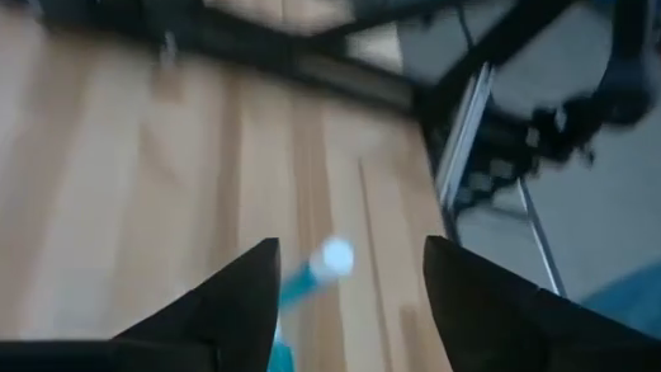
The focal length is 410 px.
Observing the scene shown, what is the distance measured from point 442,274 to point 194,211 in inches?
10.40

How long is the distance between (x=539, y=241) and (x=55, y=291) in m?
2.06

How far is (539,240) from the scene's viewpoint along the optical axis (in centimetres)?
195.6

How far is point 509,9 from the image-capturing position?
38.7cm

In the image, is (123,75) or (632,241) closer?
(123,75)

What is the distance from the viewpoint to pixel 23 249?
0.835 feet

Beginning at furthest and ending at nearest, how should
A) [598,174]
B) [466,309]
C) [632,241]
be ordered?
[598,174] → [632,241] → [466,309]

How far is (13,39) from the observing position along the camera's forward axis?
31.7 cm

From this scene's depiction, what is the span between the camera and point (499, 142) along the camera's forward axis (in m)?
0.56

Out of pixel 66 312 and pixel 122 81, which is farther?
pixel 122 81

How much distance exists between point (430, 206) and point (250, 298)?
0.41 m

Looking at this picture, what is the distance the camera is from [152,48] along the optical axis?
376mm

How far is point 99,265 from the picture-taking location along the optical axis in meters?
0.27

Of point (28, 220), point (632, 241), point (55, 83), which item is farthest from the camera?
point (632, 241)

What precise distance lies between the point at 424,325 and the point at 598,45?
448.1 cm

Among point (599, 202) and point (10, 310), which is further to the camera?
point (599, 202)

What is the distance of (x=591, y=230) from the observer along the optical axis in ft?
7.15

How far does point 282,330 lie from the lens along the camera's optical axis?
1.019 ft

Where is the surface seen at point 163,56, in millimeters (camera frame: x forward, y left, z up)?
(380, 158, 122)

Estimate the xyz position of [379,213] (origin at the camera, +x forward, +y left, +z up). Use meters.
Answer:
(0.417, -0.049, -0.028)

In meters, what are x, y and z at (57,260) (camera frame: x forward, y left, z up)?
(0.260, 0.177, -0.048)

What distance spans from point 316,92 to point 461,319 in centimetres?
39.6

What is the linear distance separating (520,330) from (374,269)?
0.32 m
